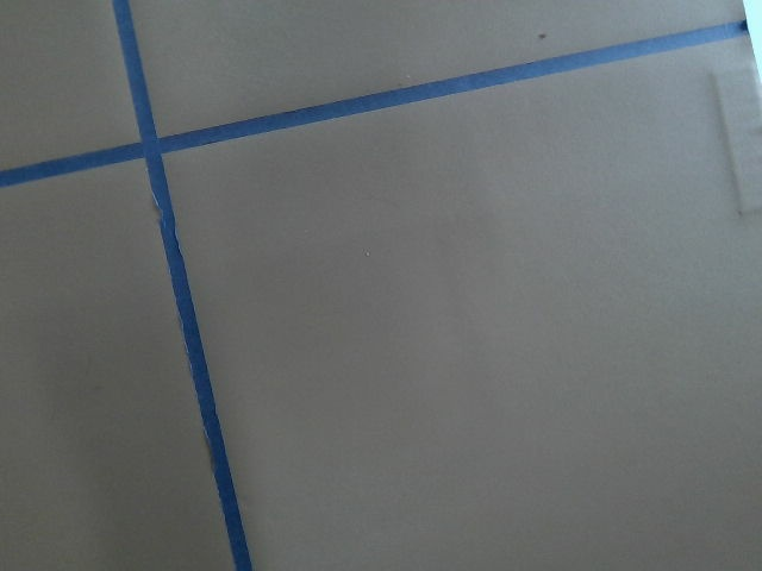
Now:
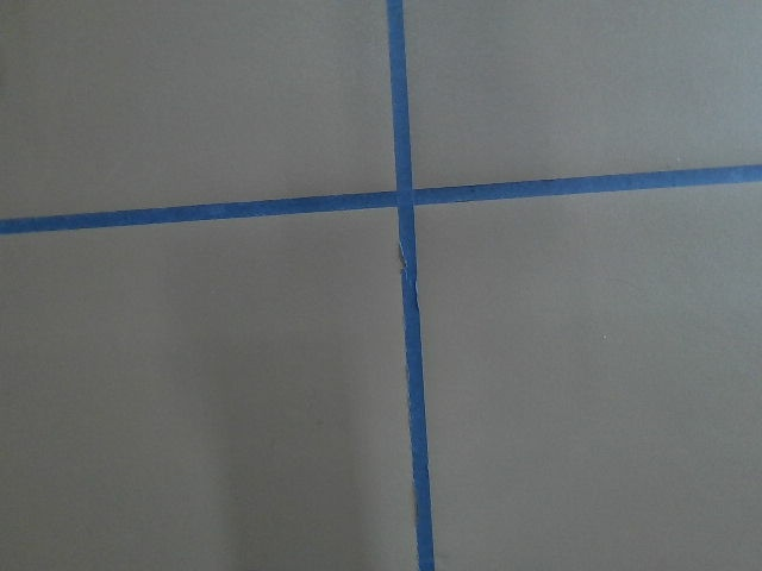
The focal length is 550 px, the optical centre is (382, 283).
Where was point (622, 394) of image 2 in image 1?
[392, 306]
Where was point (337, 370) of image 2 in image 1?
[108, 331]
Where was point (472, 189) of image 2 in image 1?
[216, 130]
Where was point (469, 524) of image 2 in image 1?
[266, 460]
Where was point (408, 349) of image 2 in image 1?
[178, 297]
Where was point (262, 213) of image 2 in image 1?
[3, 183]
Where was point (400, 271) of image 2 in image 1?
[157, 221]
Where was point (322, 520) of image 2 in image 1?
[116, 486]
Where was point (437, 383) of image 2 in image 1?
[213, 327]
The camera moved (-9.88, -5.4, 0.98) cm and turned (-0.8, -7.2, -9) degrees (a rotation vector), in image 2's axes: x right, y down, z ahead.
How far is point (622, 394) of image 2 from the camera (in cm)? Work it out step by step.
Same point in image 1: (392, 306)
Lens distortion: small
With the camera's turn undone = (392, 306) rotated by (0.8, 7.2, 9) degrees = (458, 305)
Shift in x = 458 − 622 = -164 px
Pixels from centre = 458 − 382 = 76 px
Depth = (focal length × move right − pixels from centre × move ahead) ÷ shift = (550 × (-9.88) − 76 × 0.98) ÷ (-164) = (-5434 − 74.48) ÷ (-164) = -5508.48 ÷ (-164) = 33.6 cm
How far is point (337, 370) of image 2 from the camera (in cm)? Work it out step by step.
Same point in image 1: (108, 331)
Lens distortion: small
With the camera's turn undone = (108, 331) rotated by (0.8, 7.2, 9) degrees = (186, 285)
Shift in x = 186 − 337 = -151 px
Pixels from centre = 186 − 382 = -196 px
Depth = (focal length × move right − pixels from centre × move ahead) ÷ shift = (550 × (-9.88) − (-196) × 0.98) ÷ (-151) = (-5434 − (-192.08)) ÷ (-151) = -5241.92 ÷ (-151) = 34.7 cm
